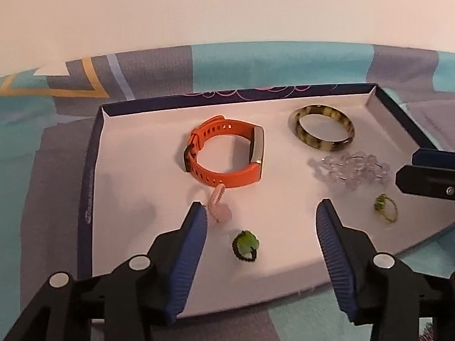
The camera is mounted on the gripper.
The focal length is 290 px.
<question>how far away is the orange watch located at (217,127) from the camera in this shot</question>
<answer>24.7 centimeters or so.</answer>
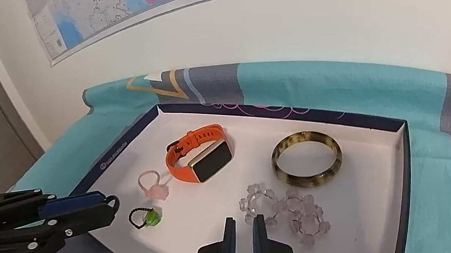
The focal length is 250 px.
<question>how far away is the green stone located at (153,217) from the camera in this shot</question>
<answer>20.7 centimeters or so.</answer>
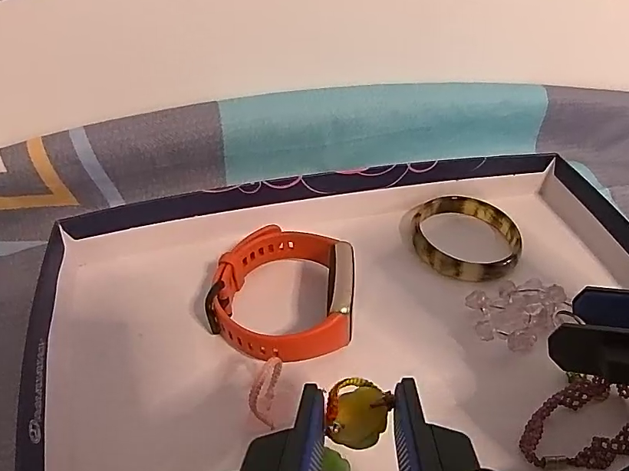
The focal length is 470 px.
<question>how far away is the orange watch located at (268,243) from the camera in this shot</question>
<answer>21.8 centimeters or so.</answer>
